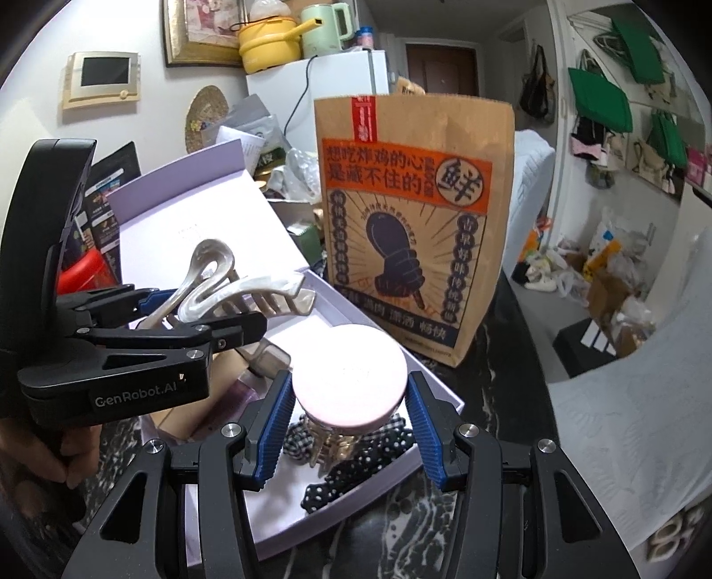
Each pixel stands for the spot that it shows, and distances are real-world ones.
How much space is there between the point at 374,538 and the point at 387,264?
22.3 cm

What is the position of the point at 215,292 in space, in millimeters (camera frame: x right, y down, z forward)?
(-82, -7, 152)

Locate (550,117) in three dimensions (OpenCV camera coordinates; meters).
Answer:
(1.345, -1.257, 1.143)

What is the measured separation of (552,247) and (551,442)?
201.2 centimetres

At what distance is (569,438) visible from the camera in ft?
1.217

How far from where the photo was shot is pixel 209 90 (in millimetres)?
457

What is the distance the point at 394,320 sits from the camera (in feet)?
0.869

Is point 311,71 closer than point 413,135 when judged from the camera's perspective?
No

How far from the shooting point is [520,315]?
30.0 cm

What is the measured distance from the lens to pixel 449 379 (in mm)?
244

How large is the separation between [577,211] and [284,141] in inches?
74.11

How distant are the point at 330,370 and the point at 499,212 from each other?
0.145 metres

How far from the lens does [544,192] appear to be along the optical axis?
365 millimetres

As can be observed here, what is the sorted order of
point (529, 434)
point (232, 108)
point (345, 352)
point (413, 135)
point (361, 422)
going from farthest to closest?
point (232, 108) → point (529, 434) → point (413, 135) → point (345, 352) → point (361, 422)

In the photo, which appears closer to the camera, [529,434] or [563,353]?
[529,434]

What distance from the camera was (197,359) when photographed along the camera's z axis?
0.089 metres

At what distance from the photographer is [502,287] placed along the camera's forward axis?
1.125 feet

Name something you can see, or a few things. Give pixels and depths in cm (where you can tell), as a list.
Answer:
- checkered scrunchies [356, 463]: 16.7 cm
- pink round case [351, 378]: 10.9 cm
- open box [440, 396]
